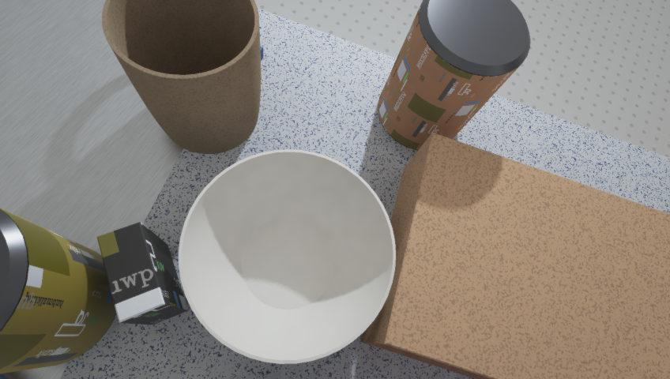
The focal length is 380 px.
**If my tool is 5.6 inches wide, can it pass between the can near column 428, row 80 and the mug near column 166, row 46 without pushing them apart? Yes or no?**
No

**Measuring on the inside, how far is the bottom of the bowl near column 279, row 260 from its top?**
2.0 inches

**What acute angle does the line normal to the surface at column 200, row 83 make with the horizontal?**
0 deg

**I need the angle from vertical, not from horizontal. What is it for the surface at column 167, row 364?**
90 deg

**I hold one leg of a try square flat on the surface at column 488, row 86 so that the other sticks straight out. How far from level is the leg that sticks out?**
0 deg

